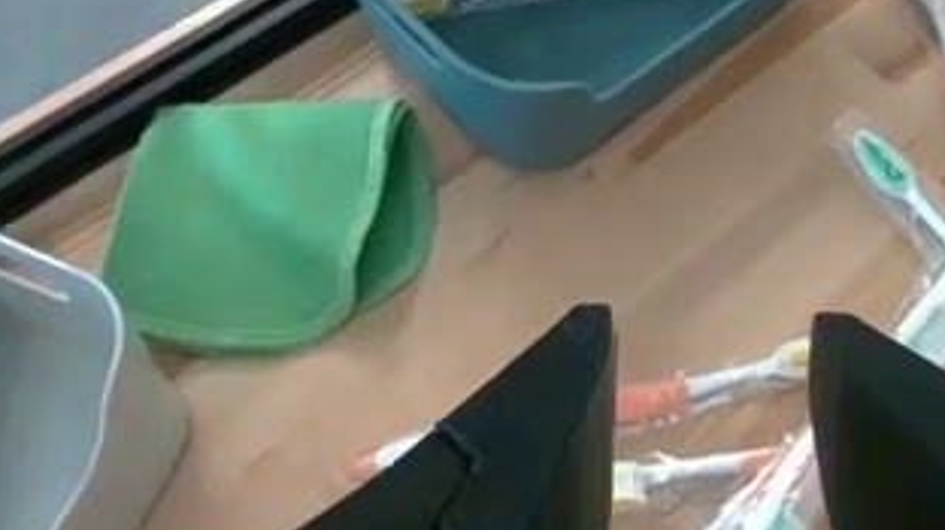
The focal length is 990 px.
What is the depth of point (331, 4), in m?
0.419
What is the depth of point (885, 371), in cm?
8.6
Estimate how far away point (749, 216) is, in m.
0.388
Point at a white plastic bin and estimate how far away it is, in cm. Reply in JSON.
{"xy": [62, 419], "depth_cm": 32.8}
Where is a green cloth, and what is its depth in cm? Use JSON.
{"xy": [280, 204], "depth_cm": 36.1}
